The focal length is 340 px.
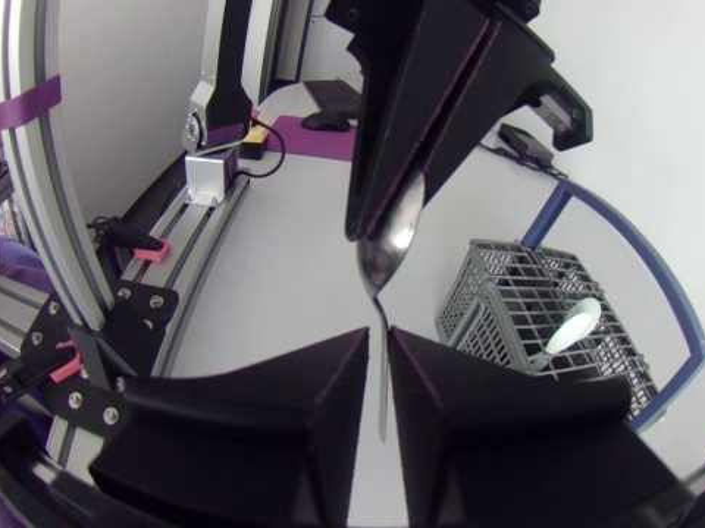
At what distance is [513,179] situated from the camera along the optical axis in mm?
791

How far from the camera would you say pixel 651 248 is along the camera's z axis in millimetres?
162

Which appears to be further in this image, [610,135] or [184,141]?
[610,135]

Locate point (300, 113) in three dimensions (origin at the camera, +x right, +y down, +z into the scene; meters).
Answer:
(-0.153, -0.420, 0.865)

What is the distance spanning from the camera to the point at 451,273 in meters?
0.456

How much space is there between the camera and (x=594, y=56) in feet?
2.359

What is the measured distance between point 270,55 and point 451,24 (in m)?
3.349

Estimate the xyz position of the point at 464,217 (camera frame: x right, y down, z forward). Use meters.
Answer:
(0.205, -0.084, 0.584)

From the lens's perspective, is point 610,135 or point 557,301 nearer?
point 557,301

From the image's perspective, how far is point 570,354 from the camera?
0.211 meters

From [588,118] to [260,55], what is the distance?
2.857m

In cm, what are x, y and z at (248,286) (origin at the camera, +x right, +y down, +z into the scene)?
(-12.1, 2.7, 37.7)

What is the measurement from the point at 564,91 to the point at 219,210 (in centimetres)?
40.1

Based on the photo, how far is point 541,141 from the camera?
1068 millimetres

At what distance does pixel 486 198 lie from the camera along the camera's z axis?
26.17 inches

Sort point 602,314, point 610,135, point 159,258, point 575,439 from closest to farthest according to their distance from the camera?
point 575,439, point 602,314, point 159,258, point 610,135

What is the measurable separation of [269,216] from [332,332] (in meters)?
0.221

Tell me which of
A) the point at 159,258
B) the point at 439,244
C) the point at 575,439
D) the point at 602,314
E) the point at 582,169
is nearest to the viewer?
the point at 575,439

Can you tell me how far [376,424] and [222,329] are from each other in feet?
0.592

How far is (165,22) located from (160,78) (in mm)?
342

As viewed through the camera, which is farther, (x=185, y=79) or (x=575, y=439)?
(x=185, y=79)

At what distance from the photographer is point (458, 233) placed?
53.7 centimetres

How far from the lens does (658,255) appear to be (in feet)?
0.516
